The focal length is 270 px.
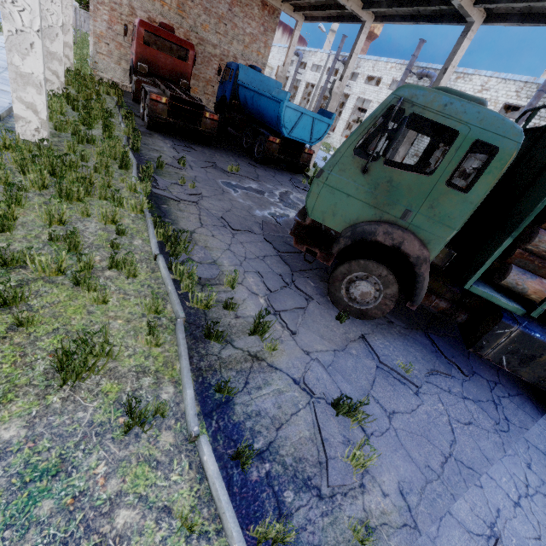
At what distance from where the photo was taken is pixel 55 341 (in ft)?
9.66

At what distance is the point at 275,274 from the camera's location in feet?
18.4

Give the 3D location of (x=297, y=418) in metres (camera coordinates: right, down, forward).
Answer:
(0.29, 1.71, 3.21)

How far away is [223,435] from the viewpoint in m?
2.77

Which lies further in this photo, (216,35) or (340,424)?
(216,35)

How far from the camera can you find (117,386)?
9.17 ft

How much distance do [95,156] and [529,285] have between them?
9.00 m

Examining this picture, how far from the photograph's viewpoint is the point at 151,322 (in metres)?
3.60

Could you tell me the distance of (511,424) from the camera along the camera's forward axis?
4.46 meters

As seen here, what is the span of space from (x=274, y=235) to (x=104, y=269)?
4.19 meters

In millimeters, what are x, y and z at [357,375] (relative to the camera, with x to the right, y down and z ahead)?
(1254, 1534, 4074)

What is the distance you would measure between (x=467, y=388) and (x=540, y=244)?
8.85 ft

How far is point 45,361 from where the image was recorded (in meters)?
2.75

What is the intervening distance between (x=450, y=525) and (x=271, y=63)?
6849cm

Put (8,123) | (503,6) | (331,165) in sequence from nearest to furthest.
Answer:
(331,165), (8,123), (503,6)

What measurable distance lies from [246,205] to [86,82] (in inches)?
493

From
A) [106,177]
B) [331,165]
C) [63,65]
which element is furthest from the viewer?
[63,65]

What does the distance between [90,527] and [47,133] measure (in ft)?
27.3

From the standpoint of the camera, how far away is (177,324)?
3.55 metres

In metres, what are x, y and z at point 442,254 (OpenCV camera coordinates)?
(2.73, -0.30, 4.40)

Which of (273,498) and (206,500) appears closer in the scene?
(206,500)

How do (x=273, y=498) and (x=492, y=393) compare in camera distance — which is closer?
(x=273, y=498)

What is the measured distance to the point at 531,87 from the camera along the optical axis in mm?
22297
